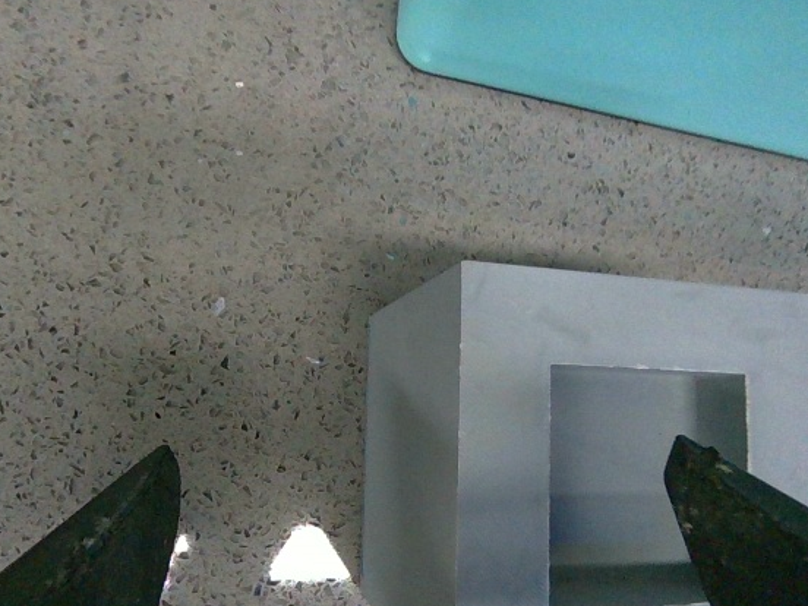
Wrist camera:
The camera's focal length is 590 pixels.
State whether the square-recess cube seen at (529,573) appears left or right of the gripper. Right
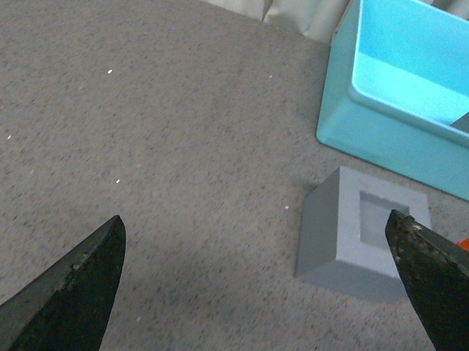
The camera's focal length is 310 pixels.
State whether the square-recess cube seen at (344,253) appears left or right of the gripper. Right
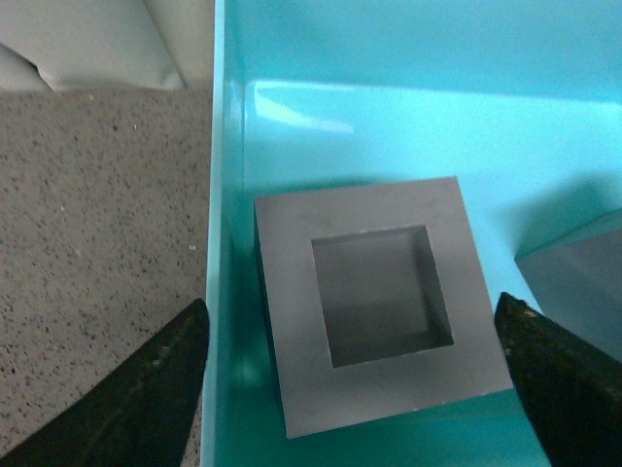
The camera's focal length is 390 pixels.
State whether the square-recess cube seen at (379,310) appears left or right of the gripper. Right
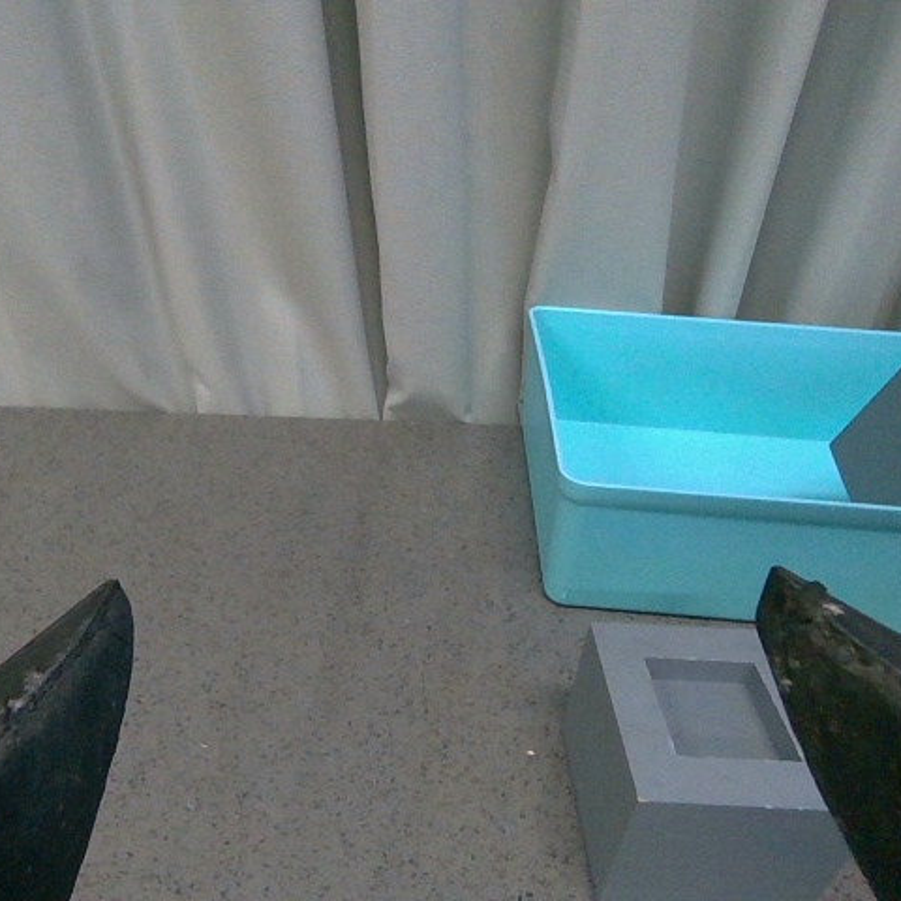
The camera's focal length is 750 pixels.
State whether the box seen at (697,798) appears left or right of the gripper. Right
